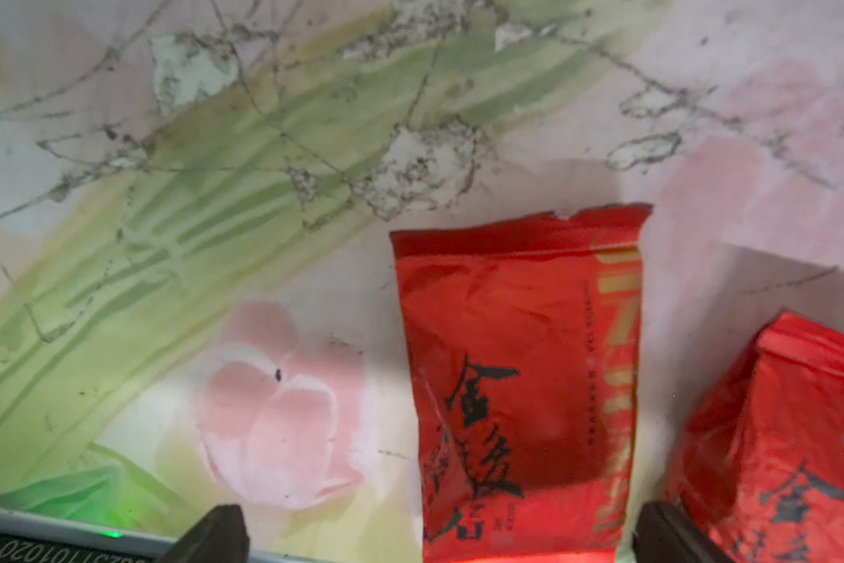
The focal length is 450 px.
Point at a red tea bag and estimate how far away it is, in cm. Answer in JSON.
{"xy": [518, 293], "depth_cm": 9.6}
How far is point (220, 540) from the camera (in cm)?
8.7
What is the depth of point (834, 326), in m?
0.112
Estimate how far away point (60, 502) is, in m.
0.142
